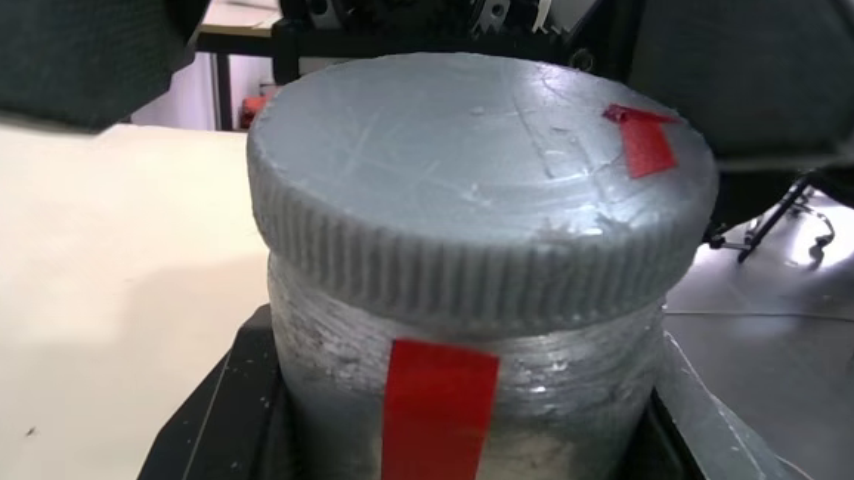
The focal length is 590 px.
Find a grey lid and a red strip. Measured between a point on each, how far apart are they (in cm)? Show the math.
Grey lid: at (457, 189), depth ≈ 5.4 cm
Red strip: at (441, 386), depth ≈ 5.6 cm
Difference in the image plane ≈ 1.8 cm
Depth difference = 5.6 − 5.4 = 0.2 cm
Distance = √(difference in the image plane² + depth difference²) = √(1.8² + 0.2²) = 1.8 cm
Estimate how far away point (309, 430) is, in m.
0.068
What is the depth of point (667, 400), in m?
0.066
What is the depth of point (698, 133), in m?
0.065
